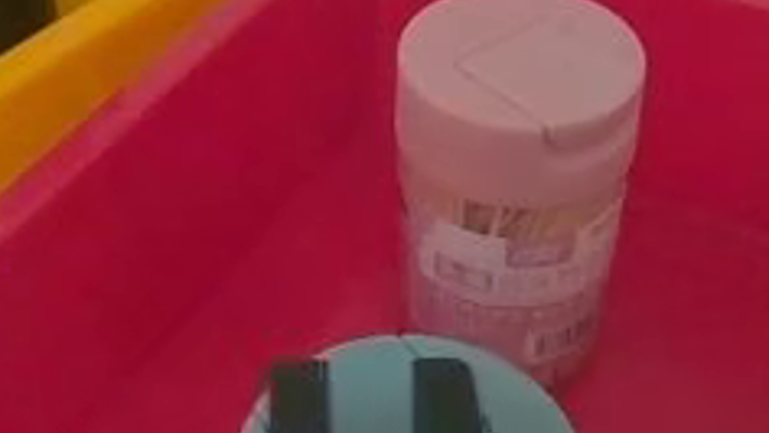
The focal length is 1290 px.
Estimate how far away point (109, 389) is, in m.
0.285
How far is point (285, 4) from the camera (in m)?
0.303
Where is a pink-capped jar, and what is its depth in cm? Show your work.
Position in the image: (509, 170)
Endpoints: (398, 157), (622, 202)
Size in the image = sqrt((622 - 398)^2 + (202 - 157)^2) = 228 px
Physical size: about 4.6 cm
Depth = focal length * physical size / size in the image = 1290 * 4.6 / 228 = 26.0 cm
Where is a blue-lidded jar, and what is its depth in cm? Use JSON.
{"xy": [536, 424], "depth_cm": 18.2}
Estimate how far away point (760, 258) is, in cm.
31.8
